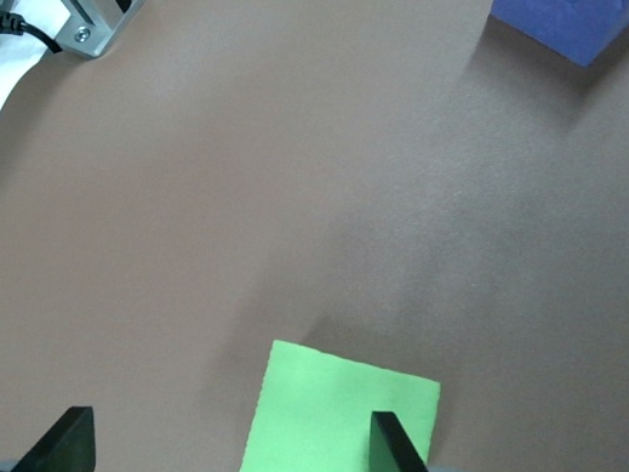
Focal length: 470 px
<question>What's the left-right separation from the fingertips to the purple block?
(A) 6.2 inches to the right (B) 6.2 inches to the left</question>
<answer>(A)</answer>
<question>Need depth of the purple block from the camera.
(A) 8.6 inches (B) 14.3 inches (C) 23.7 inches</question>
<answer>(A)</answer>
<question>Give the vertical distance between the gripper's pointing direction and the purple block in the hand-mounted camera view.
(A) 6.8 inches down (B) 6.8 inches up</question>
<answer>(B)</answer>
